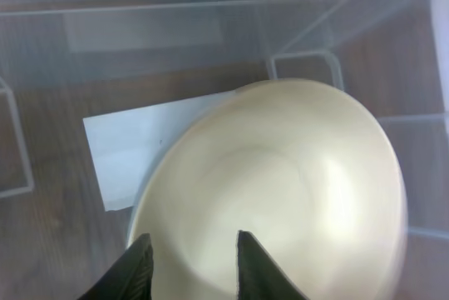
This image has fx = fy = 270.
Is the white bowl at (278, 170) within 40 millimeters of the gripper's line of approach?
No.
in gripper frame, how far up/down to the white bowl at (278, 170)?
Down: 35 millimeters.
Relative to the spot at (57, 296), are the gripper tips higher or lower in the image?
Higher.
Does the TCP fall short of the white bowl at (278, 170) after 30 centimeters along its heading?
No.
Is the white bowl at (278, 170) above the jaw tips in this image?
Yes.
